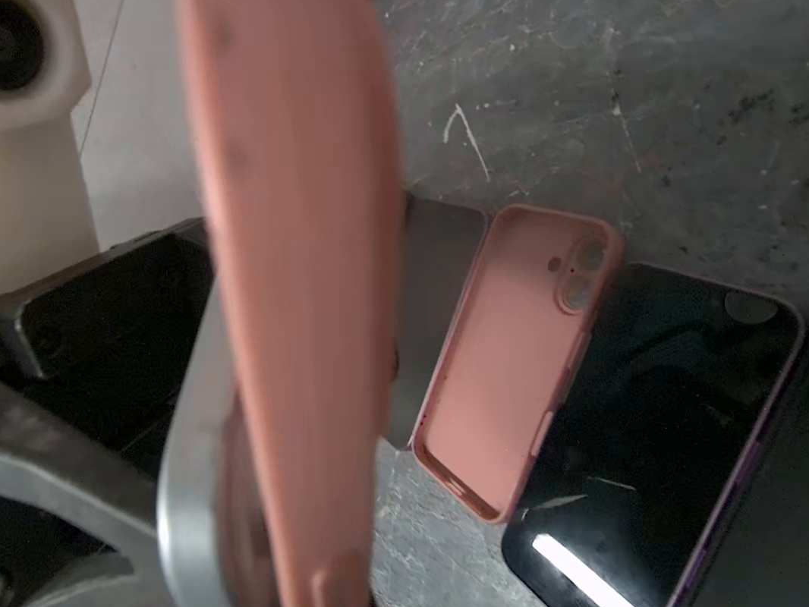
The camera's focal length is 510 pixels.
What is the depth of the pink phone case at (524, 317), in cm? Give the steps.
Actual span ≈ 15.5 cm
Opposite edges: (449, 488), (569, 215)
Span in pixels = √((569 − 449)² + (488 − 215)²) = 298 px
Distance = focal length × actual span / span in pixels = 510 × 15.5 / 298 = 26.5 cm
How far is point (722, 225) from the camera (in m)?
0.209
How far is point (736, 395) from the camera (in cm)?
19.2
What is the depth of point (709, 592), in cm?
18.8
